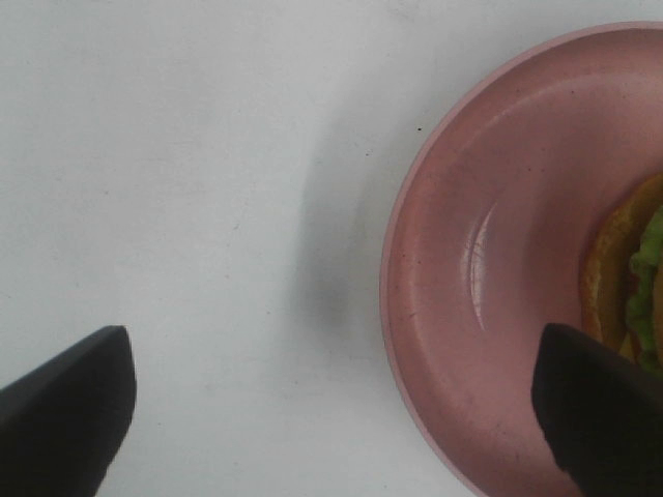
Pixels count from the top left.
Along the gripper's pointing axis, does a displacement of 3.1 inches leave the fingertips short of the plane level with the pink plate seen at (x=514, y=180)? Format: JSON Answer: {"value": true}
Horizontally in the image, which side of the gripper is the pink plate seen at (x=514, y=180) on? Format: JSON Answer: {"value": "right"}
Which vertical direction in the frame moves the gripper away from the pink plate seen at (x=514, y=180)? Format: JSON Answer: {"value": "down"}
Which direction, right or left, would a robot push the pink plate seen at (x=514, y=180) to get it to the burger? Format: JSON Answer: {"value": "right"}
The pink plate seen at (x=514, y=180) stays where it is. Does the burger need to move up or down in the image to get there? Format: JSON Answer: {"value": "up"}
